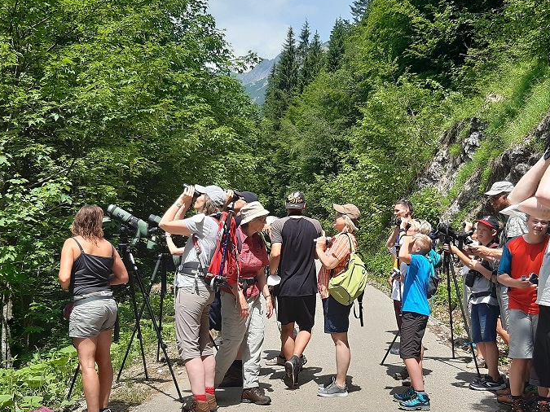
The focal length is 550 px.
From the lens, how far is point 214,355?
18.2ft

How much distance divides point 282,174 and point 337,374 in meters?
48.7

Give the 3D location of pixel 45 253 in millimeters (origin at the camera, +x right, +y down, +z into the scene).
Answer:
(-4172, 895, 10416)

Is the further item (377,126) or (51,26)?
(377,126)

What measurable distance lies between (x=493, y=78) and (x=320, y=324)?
12.1m

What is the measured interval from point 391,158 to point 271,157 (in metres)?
31.8

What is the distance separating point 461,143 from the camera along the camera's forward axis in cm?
1728

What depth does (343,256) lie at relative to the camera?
21.1 feet

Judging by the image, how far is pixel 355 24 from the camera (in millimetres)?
60408

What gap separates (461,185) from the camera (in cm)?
1563

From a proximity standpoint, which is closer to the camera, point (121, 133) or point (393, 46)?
point (121, 133)

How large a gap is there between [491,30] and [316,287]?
593 inches

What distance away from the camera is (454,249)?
6590mm

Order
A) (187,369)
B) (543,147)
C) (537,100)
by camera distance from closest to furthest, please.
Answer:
(187,369) < (543,147) < (537,100)

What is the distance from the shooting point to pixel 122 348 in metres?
9.16

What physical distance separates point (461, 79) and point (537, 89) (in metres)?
11.3

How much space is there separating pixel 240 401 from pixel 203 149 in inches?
603

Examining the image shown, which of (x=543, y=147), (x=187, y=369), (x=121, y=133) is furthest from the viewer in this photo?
(x=121, y=133)

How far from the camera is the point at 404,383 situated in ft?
21.7

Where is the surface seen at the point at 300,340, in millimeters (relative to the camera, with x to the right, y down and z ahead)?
(315, 1662, 6691)

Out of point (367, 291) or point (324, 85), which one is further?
point (324, 85)

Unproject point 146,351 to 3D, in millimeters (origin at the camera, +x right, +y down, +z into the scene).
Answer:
(-2102, 2402, 9120)

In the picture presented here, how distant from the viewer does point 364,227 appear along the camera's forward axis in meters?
24.1
